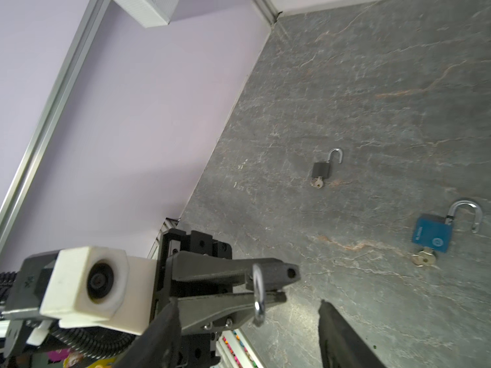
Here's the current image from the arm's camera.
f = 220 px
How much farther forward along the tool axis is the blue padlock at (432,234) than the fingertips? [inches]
Something like 6.9in.
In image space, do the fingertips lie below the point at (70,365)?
No.
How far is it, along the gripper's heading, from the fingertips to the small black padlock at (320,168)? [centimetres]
34.4cm forward.
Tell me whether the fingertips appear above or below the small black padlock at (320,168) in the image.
In the image, the fingertips are below the small black padlock at (320,168).
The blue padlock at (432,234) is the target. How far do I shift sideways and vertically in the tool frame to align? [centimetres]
Shift 25.0cm right and 9.7cm down.
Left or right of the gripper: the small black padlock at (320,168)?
I'm going with right.
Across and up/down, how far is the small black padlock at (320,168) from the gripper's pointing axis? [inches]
You'd move 5.8in right and 2.9in down.
